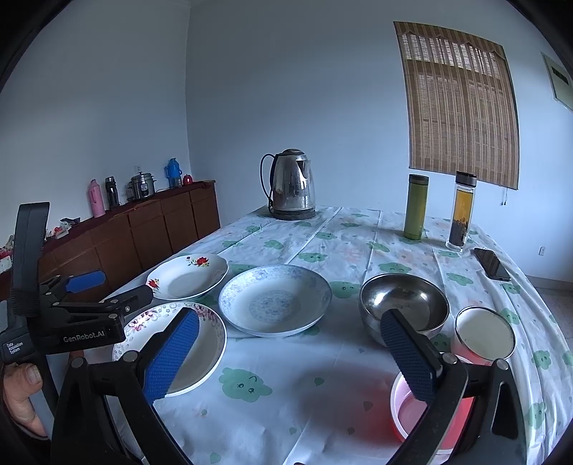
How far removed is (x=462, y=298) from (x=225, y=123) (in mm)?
2592

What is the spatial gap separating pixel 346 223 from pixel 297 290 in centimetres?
40.8

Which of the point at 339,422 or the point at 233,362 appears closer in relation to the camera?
the point at 339,422

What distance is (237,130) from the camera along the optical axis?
2.124 m

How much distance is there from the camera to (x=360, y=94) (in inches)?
58.89

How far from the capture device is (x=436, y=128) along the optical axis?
4.459 ft

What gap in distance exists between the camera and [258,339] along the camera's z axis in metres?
0.282

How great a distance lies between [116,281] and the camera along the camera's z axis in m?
1.510

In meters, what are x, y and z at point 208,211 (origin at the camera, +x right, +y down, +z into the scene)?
(-0.971, -0.421, 2.513)

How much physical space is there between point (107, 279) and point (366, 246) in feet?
6.554

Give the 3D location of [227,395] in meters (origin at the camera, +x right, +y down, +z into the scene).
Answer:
(-0.069, 0.169, 0.200)

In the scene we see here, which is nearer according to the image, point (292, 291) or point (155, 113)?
point (292, 291)

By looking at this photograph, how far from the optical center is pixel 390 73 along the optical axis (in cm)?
129.1

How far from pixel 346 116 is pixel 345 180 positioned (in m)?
0.598

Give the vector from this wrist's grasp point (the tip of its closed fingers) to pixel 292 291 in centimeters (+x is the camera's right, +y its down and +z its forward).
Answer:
(0.6, 4.2, 25.3)

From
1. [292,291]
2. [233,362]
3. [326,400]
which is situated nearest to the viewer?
[326,400]

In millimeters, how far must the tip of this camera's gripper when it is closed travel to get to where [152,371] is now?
86

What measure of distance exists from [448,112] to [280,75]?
160.1cm

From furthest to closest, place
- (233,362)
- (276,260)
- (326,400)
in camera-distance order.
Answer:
(276,260), (233,362), (326,400)

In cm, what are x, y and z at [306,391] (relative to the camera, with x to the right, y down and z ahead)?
(1.9, 16.1, 20.7)

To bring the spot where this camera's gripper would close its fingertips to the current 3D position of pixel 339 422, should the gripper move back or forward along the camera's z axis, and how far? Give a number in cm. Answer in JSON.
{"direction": "forward", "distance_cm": 3.7}

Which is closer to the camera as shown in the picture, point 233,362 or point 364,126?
point 233,362

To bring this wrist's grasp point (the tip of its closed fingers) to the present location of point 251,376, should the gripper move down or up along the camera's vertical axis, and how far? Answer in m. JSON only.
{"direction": "down", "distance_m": 0.119}

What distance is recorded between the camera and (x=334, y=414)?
176 mm

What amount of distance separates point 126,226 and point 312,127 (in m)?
1.903

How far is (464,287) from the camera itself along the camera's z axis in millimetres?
343

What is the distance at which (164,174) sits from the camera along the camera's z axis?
2.266 m
